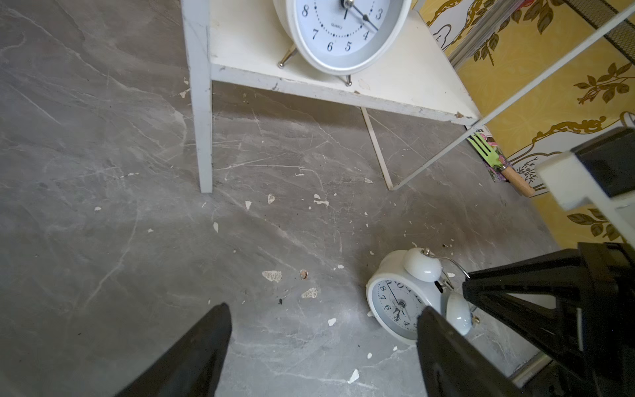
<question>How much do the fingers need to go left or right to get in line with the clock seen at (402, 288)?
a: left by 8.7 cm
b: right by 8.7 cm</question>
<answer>b</answer>
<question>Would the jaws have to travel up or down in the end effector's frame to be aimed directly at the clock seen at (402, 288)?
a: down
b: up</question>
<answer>a</answer>
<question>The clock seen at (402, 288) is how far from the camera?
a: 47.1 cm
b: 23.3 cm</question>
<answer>b</answer>
